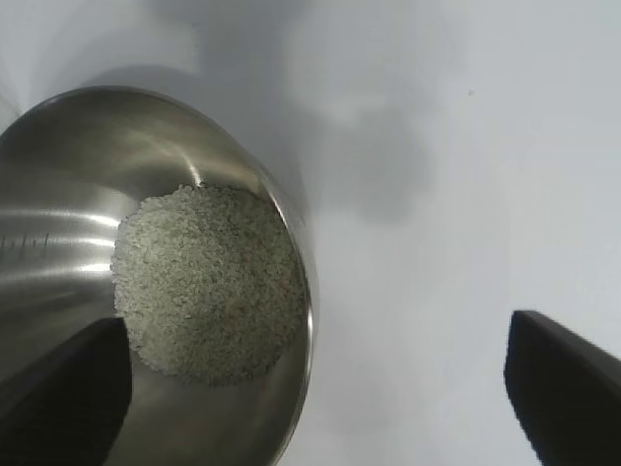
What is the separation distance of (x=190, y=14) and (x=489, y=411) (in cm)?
18.7

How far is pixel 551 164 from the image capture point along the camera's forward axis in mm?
172

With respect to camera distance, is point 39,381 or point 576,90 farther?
point 576,90

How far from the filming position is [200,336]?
208mm

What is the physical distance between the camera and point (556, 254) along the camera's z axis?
17.3 cm

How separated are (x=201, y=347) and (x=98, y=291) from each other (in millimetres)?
49

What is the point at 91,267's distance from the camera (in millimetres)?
214

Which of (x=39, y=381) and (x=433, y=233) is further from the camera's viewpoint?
(x=433, y=233)

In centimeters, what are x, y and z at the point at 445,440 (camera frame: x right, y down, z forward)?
(4.7, 7.2, 18.4)

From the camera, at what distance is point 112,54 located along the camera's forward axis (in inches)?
8.64

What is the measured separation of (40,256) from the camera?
199mm

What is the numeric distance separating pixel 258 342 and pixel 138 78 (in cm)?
11.9

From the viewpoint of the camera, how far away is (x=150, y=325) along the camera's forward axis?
215 millimetres

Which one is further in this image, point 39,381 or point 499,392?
point 499,392

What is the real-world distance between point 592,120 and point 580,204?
0.027 meters

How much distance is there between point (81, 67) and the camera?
224mm

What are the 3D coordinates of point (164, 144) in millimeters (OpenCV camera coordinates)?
(-54, -33, 191)

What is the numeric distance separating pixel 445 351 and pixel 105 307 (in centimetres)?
13.6

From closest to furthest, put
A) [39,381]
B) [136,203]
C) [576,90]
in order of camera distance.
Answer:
[39,381] → [576,90] → [136,203]

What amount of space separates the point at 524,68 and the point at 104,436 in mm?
163

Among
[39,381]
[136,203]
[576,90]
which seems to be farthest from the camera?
[136,203]

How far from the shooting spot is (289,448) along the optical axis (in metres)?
0.201

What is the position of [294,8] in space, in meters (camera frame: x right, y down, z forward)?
(-0.006, -0.085, 0.197)
